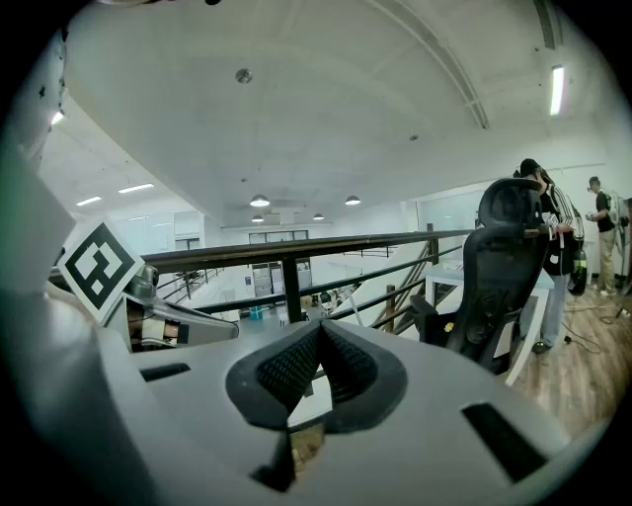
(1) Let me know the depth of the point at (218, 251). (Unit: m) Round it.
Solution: Close to 0.49 meters.
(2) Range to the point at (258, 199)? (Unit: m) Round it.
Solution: It's 3.80 meters away.
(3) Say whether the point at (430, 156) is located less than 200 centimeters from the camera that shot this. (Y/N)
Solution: N
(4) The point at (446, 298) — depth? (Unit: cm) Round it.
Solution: That's 141 centimeters.
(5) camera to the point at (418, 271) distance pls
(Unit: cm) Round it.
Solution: Its depth is about 349 centimeters.
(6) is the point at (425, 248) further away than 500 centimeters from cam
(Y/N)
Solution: N
